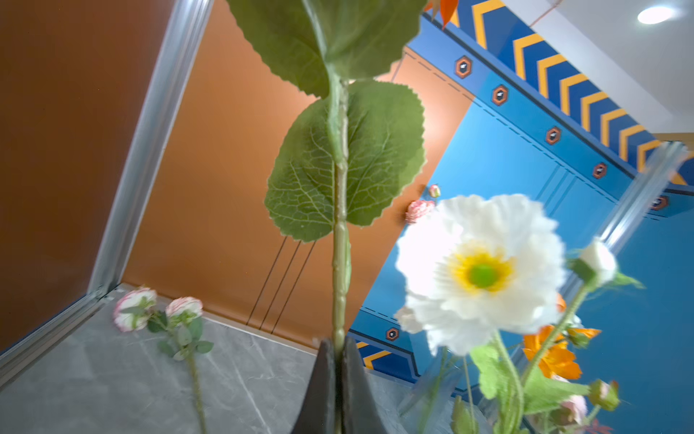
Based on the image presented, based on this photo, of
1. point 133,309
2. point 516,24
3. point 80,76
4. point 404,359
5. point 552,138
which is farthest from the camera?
point 404,359

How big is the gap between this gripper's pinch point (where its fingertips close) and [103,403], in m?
0.51

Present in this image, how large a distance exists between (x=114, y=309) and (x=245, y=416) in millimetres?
314

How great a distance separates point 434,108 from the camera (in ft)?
1.93

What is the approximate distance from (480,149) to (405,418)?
2.204ft

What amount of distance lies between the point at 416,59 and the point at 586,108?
0.49m

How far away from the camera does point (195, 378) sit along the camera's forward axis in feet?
1.50

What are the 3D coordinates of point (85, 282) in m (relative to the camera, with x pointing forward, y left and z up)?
(0.525, 0.548, -0.142)

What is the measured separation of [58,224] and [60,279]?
0.13m

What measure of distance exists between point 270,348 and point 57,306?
0.43 m

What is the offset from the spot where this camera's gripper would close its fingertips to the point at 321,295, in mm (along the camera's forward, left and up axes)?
(586, 46, -165)

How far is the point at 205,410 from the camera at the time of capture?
1.404ft

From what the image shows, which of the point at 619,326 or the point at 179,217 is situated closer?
the point at 179,217

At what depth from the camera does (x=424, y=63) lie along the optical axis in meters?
0.56

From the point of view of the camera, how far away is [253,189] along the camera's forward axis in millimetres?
583

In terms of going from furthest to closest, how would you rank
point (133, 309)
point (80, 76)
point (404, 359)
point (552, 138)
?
point (404, 359)
point (552, 138)
point (133, 309)
point (80, 76)

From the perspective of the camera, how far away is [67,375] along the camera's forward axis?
379 millimetres

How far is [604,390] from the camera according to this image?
29.7cm

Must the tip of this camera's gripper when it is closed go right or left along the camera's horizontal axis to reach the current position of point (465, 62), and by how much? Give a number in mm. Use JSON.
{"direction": "right", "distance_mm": 302}

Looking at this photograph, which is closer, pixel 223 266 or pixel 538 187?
pixel 223 266

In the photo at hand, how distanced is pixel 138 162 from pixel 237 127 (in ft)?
0.70

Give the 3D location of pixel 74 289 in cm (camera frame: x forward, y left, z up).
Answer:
(50.0, 54.4, -14.9)

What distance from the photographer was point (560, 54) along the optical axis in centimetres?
59.6

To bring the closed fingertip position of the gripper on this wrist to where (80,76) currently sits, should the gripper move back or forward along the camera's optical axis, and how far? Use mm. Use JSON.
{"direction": "forward", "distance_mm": 240}

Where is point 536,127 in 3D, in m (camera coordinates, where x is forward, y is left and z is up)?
(0.636, -0.521, 0.208)

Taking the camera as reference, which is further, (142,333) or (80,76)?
(142,333)

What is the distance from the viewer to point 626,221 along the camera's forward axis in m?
0.70
